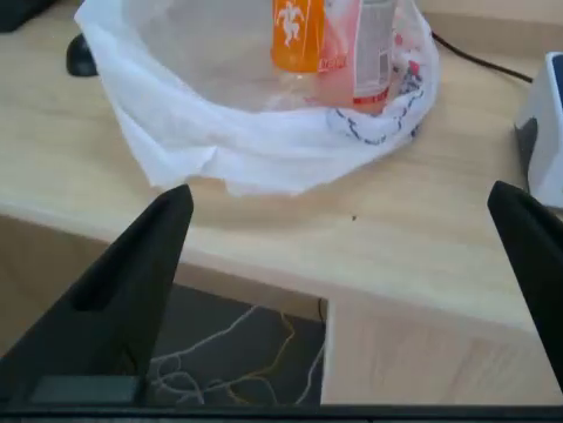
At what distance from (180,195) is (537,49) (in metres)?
0.519

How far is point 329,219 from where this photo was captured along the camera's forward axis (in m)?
0.263

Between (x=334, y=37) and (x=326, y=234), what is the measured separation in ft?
0.532

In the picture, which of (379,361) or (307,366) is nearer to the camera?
(379,361)

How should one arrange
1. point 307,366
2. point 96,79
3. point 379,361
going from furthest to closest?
1. point 307,366
2. point 96,79
3. point 379,361

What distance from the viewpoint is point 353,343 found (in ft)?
0.912

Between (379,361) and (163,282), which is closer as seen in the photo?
(163,282)

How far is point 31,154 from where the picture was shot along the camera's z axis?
1.103 ft

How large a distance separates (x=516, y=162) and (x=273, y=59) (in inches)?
9.75

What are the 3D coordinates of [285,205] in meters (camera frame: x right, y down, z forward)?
(0.004, -0.005, 0.274)

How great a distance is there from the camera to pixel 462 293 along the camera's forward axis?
0.217m

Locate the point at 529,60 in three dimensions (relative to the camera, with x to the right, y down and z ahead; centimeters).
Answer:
(29.5, -18.0, 43.0)

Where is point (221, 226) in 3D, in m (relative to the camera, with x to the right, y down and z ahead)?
(-0.040, 0.010, 0.265)

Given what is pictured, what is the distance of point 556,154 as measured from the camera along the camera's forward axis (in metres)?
0.234

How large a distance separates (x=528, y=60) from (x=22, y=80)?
572 millimetres

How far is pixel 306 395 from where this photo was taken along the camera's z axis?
1.074 meters

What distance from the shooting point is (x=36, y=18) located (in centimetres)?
57.5

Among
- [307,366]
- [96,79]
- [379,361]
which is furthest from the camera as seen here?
[307,366]

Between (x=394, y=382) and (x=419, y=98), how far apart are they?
0.229 m

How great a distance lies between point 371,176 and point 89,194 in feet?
0.688

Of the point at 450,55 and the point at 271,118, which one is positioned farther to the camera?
the point at 450,55

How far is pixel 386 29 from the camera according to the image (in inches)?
11.68

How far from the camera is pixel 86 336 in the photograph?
0.072m
